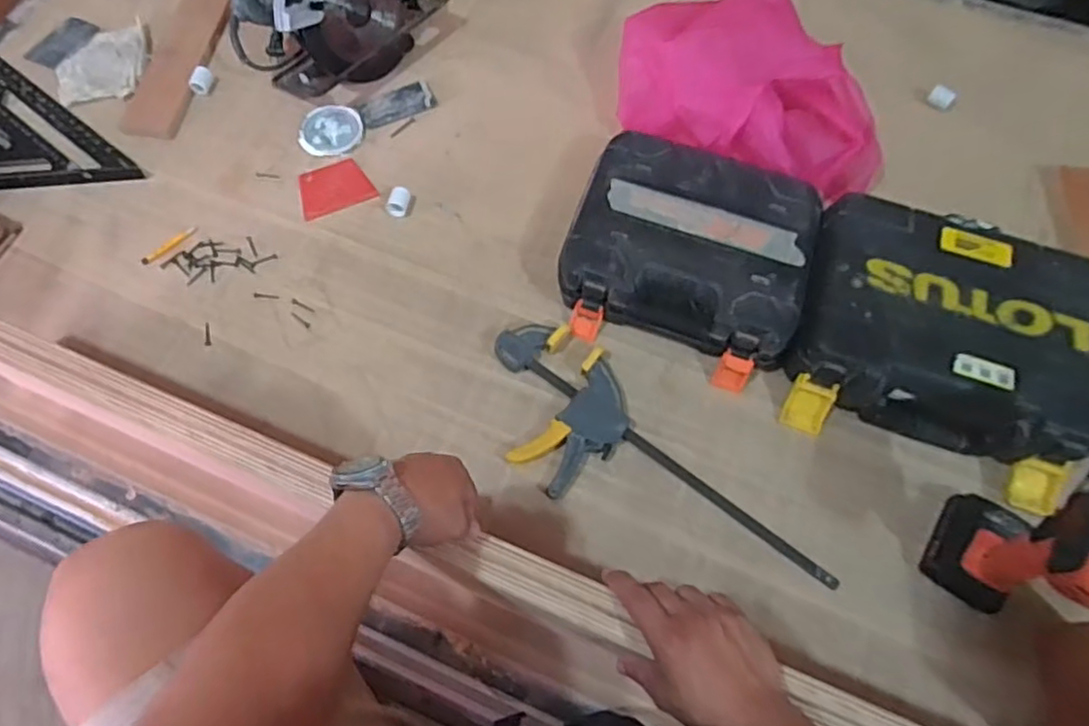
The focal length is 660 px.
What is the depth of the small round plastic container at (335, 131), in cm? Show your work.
Opposite edges: (298, 132), (364, 132)
Real span ≈ 10.2 cm
Span in pixels = 364 - 298 = 66 px
Depth = focal length × real span / span in pixels = 660 × 10.2 / 66 = 102.0 cm
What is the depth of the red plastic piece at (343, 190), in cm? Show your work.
Opposite edges: (302, 213), (375, 187)
Real span ≈ 11.4 cm
Span in pixels = √((375 - 302)² + (213 - 187)²) = 77 px
Depth = focal length × real span / span in pixels = 660 × 11.4 / 77 = 97.7 cm
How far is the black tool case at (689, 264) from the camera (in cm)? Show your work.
Opposite edges: (574, 217), (807, 289)
Real span ≈ 32.1 cm
Span in pixels = √((807 - 574)² + (289 - 217)²) = 244 px
Depth = focal length × real span / span in pixels = 660 × 32.1 / 244 = 86.8 cm
